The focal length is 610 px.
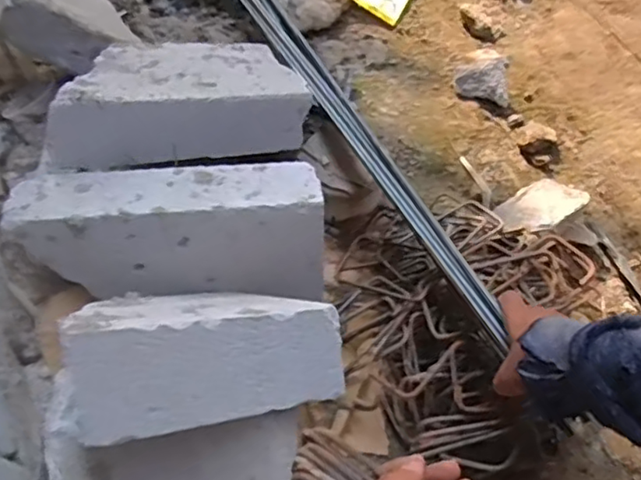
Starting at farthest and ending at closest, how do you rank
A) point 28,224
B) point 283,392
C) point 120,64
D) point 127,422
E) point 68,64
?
point 68,64
point 120,64
point 28,224
point 283,392
point 127,422

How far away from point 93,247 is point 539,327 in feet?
1.336

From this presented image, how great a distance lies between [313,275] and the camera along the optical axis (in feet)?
2.055

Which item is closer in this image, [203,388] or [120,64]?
[203,388]

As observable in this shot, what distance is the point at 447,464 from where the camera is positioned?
0.383 m

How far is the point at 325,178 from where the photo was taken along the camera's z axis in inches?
30.53

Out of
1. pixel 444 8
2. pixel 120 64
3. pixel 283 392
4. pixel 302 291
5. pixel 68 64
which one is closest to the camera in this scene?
pixel 283 392

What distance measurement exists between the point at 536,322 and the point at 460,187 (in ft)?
1.287

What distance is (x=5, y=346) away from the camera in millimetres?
636

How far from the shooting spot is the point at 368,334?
2.373 feet

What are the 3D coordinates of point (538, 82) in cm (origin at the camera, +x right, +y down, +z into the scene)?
(34.4, -25.0, 96.5)

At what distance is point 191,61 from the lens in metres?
0.752

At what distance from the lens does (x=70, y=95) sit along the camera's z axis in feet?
1.975

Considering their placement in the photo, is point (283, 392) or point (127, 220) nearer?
point (283, 392)

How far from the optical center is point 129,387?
396 millimetres

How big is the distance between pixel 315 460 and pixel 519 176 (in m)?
0.625

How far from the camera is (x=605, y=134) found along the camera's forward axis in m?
0.916

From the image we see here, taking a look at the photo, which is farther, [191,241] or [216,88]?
[216,88]

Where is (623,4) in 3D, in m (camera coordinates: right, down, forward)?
(0.517, -0.403, 1.043)

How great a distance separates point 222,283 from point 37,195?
7.81 inches

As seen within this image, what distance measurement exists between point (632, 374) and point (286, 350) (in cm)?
24.0

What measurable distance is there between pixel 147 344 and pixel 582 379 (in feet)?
0.990

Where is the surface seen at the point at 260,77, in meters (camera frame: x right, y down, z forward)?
(-0.073, -0.197, 0.741)
